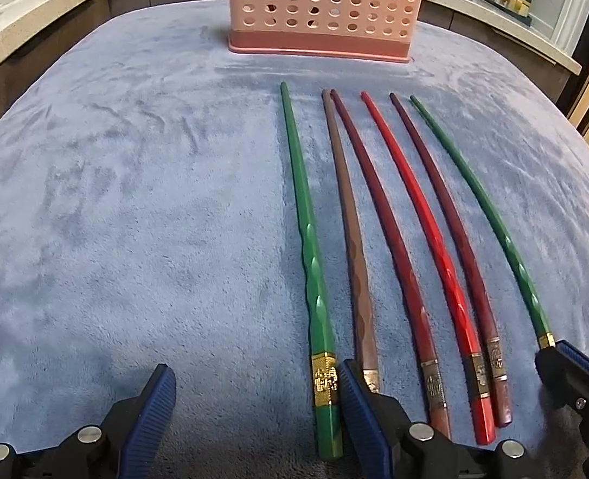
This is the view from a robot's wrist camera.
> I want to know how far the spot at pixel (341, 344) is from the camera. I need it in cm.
12.4
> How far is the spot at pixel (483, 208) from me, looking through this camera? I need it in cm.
18.2
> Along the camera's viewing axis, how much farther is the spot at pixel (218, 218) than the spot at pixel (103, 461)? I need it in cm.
9.9
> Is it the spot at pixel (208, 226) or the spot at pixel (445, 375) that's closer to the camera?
spot at pixel (445, 375)
